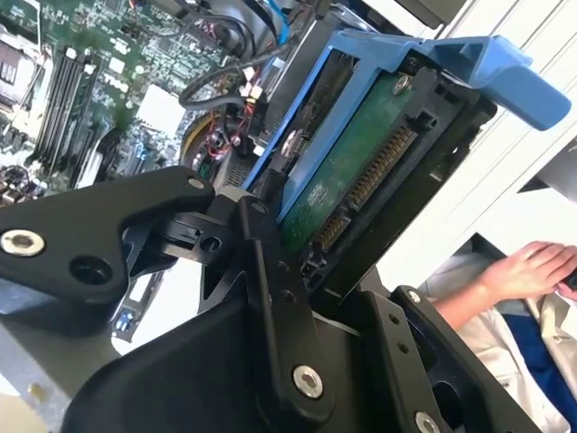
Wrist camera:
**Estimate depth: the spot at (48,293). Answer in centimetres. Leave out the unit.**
6.0

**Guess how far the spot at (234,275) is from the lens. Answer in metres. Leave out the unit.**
0.098

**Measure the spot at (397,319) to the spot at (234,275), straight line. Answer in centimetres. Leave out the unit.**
4.5

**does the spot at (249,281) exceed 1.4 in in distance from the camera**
yes

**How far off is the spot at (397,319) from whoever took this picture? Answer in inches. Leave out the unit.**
3.9

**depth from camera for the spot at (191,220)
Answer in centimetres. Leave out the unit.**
10.3

